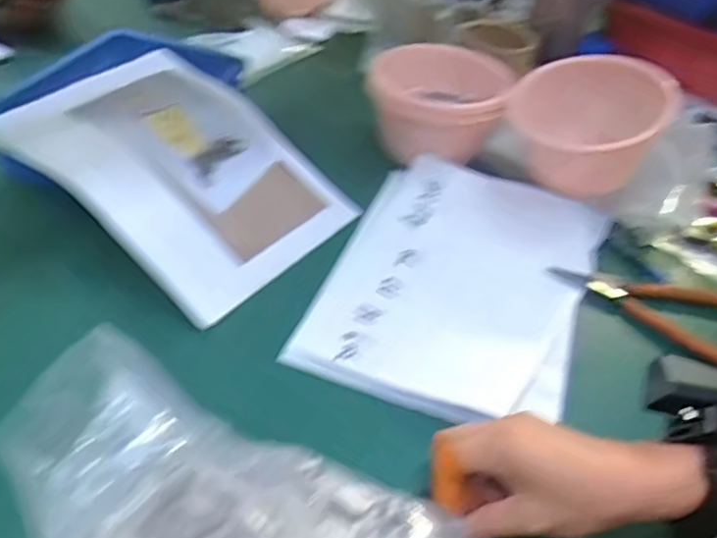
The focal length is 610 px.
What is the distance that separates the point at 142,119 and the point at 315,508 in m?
0.390

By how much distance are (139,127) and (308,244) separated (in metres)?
0.186

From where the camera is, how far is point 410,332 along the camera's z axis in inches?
20.33

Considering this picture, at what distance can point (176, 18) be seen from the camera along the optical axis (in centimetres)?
95.1

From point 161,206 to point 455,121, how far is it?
12.06 inches

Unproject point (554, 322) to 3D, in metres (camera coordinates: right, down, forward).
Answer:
(0.187, 0.051, 0.583)

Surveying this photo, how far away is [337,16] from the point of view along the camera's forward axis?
101.4 centimetres

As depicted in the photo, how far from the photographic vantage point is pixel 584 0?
0.899 meters

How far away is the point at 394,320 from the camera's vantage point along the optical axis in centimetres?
52.0

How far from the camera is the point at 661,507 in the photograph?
1.112 feet

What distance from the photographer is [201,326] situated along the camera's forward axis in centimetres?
48.1

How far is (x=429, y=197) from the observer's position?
642 mm

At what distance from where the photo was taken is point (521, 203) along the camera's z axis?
0.617 metres

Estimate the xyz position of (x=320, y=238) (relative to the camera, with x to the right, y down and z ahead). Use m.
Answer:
(-0.037, -0.030, 0.593)

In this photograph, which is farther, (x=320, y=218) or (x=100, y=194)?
(x=320, y=218)

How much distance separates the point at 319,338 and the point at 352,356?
0.031 m

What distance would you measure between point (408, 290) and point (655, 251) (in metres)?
0.265

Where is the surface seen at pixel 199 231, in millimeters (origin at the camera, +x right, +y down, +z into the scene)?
(-138, -33, 526)

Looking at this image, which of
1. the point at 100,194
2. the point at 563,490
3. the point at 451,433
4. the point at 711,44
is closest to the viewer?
the point at 563,490

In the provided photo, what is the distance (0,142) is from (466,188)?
42.8 centimetres

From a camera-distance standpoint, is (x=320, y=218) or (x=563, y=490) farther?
(x=320, y=218)

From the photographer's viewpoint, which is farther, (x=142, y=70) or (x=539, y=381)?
(x=142, y=70)

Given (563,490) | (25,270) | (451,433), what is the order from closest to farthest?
(563,490), (451,433), (25,270)
